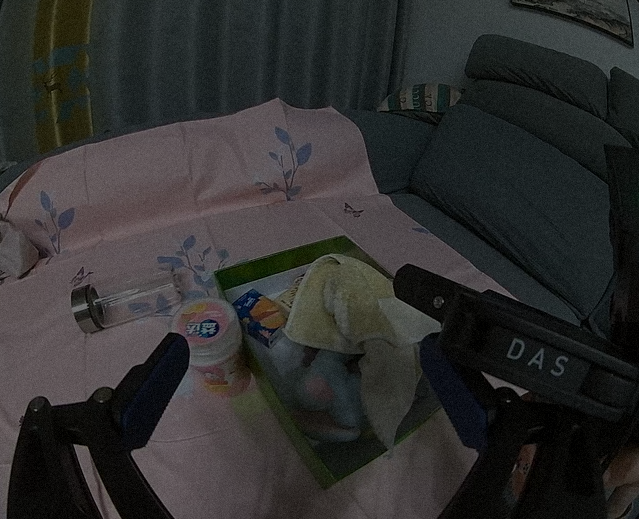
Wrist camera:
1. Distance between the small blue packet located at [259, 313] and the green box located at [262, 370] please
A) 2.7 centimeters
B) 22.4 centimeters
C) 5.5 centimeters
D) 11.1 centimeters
D
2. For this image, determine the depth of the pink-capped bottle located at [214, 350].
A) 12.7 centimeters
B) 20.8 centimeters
B
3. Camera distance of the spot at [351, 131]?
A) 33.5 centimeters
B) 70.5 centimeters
B
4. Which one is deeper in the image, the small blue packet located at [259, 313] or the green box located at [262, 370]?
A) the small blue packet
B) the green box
A
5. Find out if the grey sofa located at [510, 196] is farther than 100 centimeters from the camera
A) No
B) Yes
A
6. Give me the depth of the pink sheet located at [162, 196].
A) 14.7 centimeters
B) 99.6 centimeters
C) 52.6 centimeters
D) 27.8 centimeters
C
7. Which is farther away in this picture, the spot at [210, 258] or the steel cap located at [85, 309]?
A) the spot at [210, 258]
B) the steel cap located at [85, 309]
A
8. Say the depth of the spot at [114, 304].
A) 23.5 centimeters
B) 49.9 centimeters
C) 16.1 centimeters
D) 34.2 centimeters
D
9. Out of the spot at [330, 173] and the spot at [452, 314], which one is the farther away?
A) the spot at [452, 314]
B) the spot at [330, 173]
B
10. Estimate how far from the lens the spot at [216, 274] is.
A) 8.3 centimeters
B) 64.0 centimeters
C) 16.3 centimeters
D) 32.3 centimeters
D
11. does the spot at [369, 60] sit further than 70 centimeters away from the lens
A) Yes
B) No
A
